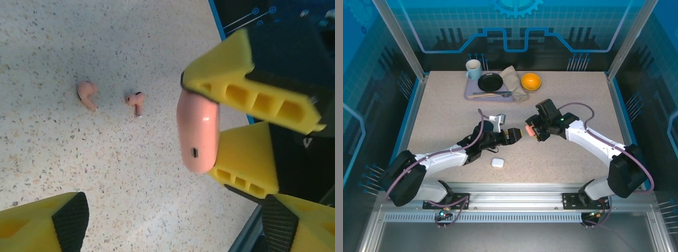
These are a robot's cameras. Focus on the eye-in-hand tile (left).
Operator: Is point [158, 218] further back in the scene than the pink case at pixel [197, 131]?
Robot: Yes
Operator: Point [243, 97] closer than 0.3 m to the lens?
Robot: Yes
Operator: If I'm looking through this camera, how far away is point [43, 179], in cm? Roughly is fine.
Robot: 20 cm
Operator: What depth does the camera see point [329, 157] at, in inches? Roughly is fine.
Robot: 5 in
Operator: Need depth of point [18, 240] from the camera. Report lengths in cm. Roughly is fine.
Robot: 6 cm
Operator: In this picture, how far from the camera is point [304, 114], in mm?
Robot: 97 mm
